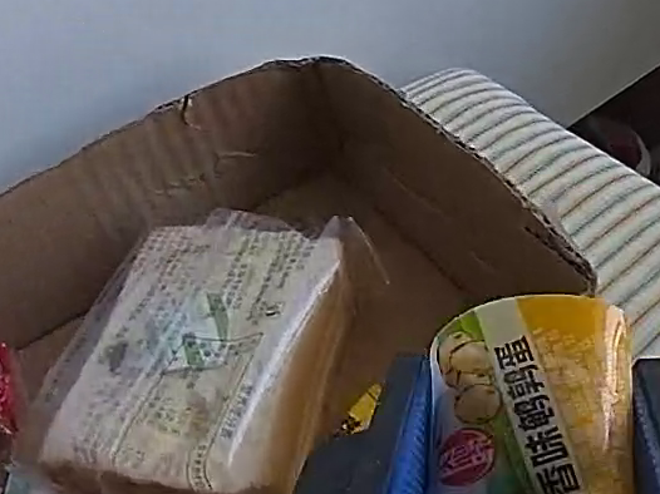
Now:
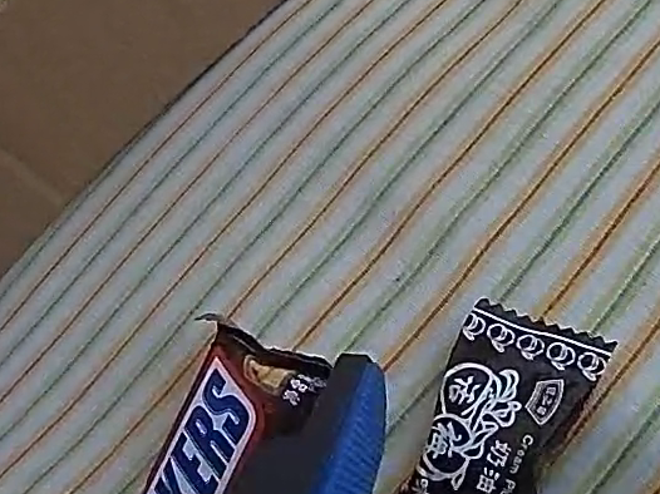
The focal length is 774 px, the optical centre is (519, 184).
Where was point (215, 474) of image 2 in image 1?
out of view
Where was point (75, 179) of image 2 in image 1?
out of view
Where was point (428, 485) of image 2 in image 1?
out of view
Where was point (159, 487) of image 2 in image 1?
out of view
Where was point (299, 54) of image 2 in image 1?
out of view
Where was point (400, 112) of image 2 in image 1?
out of view
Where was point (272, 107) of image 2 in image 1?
out of view
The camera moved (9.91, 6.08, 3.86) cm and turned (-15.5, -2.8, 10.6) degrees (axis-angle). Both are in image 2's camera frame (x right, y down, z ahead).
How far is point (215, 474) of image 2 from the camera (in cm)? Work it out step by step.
In image 1: out of view, so can't triangulate
Depth ≈ 12.2 cm
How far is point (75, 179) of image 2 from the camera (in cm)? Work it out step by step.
In image 1: out of view, so can't triangulate
Depth ≈ 18.2 cm
